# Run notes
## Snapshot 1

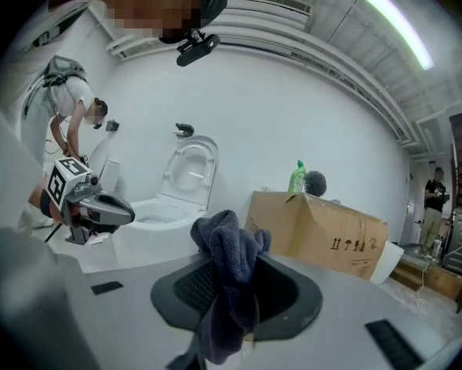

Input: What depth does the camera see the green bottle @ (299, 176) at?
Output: 58.8 centimeters.
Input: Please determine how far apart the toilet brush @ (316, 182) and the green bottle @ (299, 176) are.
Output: 29.4 centimeters.
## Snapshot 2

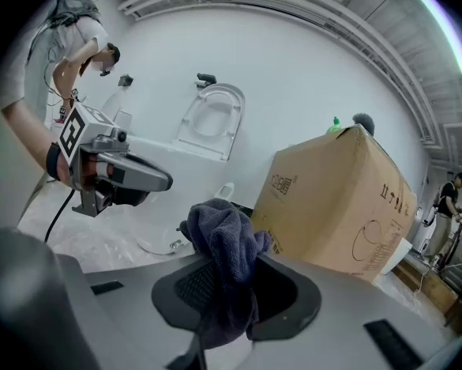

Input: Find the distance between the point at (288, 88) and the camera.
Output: 84.4 centimeters.
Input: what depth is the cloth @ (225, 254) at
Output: 8.0 centimeters.
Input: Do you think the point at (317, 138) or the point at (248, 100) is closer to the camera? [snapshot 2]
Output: The point at (317, 138).
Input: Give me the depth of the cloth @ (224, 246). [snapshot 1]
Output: 8.2 centimeters.
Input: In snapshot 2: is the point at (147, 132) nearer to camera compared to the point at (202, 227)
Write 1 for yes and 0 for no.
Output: 0
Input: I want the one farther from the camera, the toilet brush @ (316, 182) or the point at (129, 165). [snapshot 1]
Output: The point at (129, 165).
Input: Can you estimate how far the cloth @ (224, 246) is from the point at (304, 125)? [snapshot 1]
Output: 146.6 centimeters.
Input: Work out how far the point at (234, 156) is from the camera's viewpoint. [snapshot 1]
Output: 109.4 centimeters.
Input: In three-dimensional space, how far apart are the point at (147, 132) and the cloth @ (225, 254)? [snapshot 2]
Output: 139.3 centimeters.
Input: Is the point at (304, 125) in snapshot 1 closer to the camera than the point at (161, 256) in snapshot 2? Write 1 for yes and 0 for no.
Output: 0
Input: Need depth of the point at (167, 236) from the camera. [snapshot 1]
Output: 38.2 centimeters.
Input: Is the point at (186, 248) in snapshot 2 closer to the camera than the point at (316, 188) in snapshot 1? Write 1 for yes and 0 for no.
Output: 0
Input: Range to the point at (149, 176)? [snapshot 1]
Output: 110.2 centimeters.
